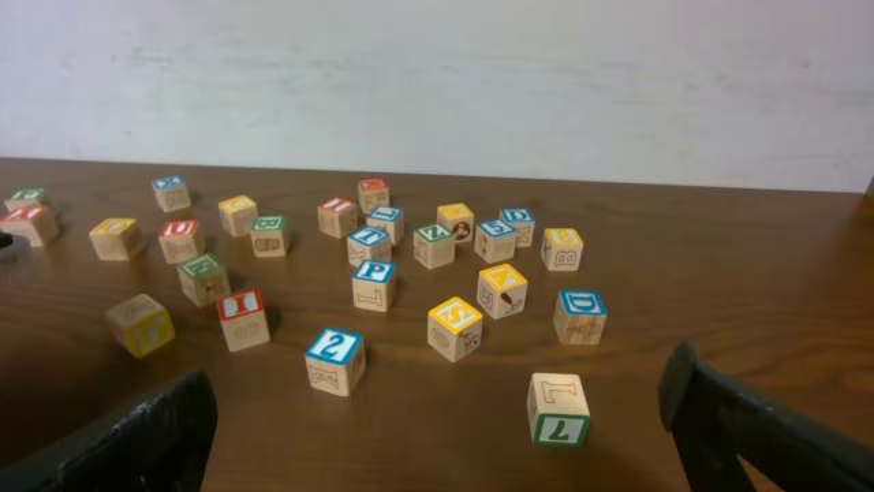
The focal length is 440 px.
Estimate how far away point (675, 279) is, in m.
0.409
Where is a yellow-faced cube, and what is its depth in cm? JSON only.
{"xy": [141, 323], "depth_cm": 30.9}
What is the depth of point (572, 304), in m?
0.327
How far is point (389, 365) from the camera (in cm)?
31.6
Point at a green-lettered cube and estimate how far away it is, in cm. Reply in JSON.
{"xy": [556, 397], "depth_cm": 25.5}
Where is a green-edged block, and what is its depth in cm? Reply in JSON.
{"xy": [563, 429], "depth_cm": 25.5}
